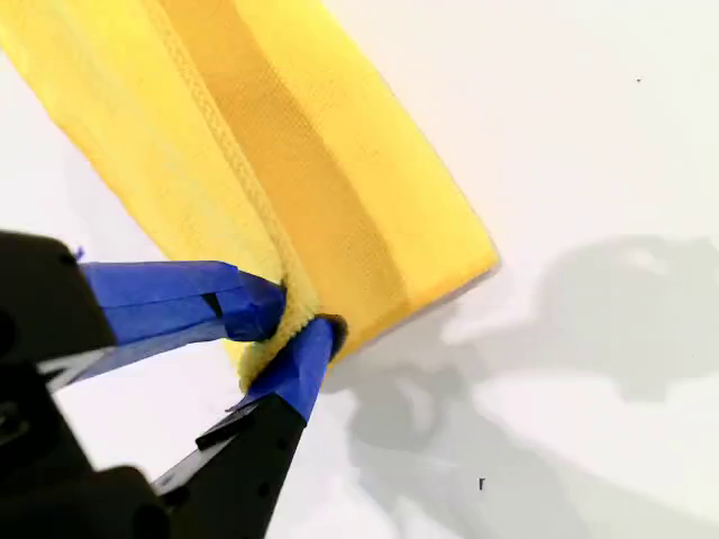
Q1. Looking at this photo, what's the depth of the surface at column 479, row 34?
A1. roughly 16.2 centimeters

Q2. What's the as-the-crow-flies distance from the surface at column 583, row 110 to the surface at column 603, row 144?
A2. roughly 1.2 centimeters

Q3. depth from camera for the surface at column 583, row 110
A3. roughly 15.6 centimeters

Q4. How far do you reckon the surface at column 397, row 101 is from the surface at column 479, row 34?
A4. roughly 3.3 centimeters

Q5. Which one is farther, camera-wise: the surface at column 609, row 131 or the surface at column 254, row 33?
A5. the surface at column 254, row 33

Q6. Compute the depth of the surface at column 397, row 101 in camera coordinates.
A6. roughly 17.3 centimeters

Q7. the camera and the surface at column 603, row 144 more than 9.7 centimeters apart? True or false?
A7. true

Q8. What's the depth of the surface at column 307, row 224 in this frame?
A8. roughly 17.2 centimeters

